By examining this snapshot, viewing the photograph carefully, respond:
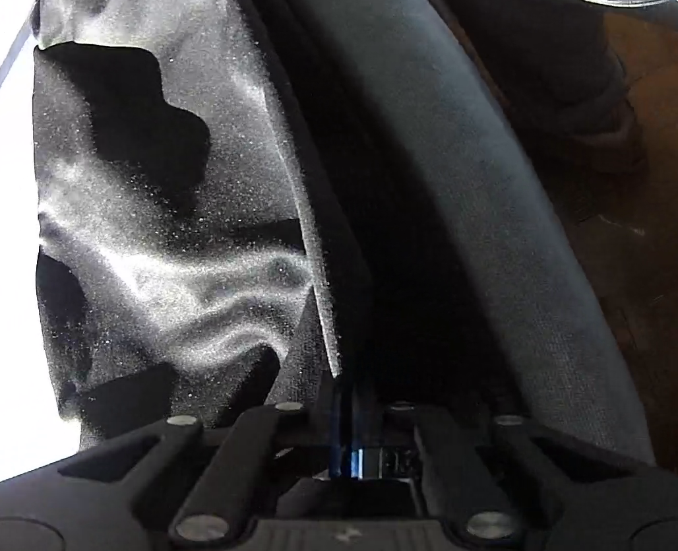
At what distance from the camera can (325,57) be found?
198 mm

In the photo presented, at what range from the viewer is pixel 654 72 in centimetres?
73.8

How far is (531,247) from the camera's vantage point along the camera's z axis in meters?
0.16

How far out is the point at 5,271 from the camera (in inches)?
13.74

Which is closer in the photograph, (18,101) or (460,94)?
(460,94)

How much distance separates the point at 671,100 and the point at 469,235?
861mm

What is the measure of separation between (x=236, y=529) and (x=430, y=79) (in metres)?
0.17

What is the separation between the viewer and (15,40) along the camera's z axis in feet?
1.31

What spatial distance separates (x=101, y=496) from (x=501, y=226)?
146mm

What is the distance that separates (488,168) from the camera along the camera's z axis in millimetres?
168

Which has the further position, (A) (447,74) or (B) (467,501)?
(A) (447,74)

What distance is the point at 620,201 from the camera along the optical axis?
30.49 inches

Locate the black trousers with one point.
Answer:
(169,192)

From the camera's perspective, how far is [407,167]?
17.8cm

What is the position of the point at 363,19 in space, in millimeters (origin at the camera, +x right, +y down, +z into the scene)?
(10, -111, 193)

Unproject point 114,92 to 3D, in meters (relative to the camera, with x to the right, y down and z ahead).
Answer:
(-0.120, -0.097, 0.229)

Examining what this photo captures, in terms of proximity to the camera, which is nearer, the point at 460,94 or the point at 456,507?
the point at 456,507

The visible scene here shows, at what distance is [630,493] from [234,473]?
6.4 cm
